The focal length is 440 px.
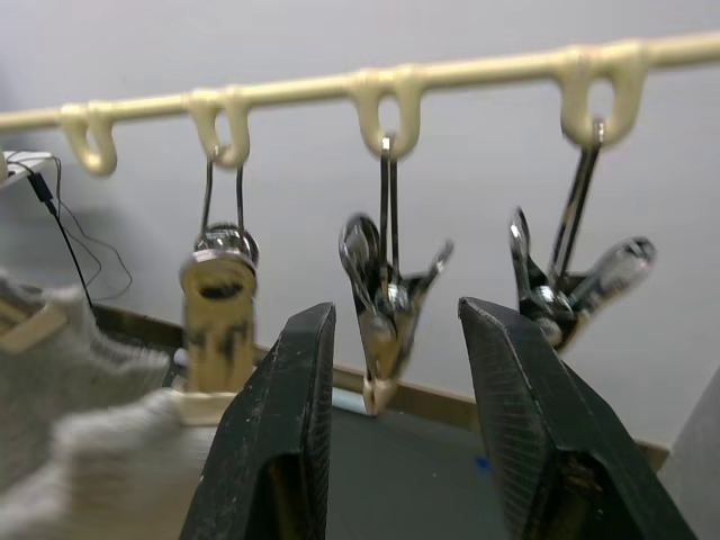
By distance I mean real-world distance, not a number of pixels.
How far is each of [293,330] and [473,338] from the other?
0.041 meters

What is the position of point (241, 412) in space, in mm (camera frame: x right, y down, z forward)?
(-18, 23, 68)

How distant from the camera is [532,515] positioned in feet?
0.219

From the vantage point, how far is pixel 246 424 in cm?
6.6

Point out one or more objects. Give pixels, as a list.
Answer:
- empty metal clip (381, 309)

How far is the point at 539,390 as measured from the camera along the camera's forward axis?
0.222 ft

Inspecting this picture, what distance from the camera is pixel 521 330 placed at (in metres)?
0.081

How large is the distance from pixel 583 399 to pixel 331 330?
0.049m

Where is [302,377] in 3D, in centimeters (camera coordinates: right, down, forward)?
(-1.0, 1.8, 7.2)

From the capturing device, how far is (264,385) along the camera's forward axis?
0.235 feet

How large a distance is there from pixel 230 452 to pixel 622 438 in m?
0.057

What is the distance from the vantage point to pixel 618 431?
2.51 inches

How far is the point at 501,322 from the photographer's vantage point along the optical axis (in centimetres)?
8.4

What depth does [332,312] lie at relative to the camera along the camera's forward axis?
0.331 feet
